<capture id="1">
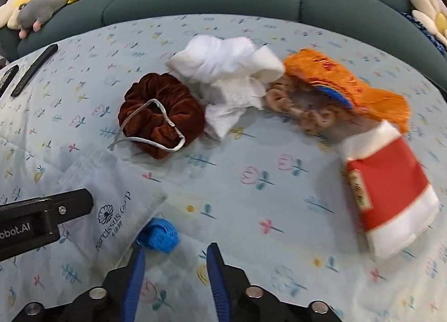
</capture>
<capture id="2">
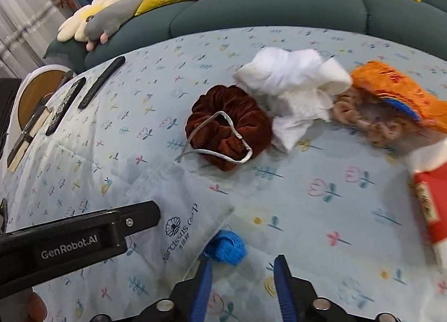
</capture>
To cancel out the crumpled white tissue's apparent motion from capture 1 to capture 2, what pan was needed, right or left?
right

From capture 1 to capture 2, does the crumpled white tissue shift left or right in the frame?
right

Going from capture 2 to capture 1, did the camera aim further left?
no

